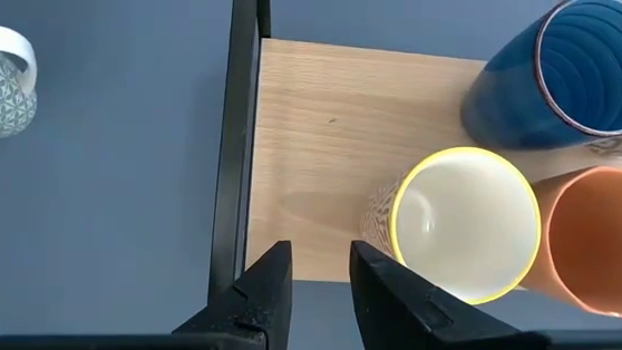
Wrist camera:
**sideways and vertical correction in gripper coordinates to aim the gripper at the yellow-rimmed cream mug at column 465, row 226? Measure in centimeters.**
right by 10.7 cm, then down by 4.8 cm

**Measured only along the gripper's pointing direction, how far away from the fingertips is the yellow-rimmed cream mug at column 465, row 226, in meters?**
0.131 m

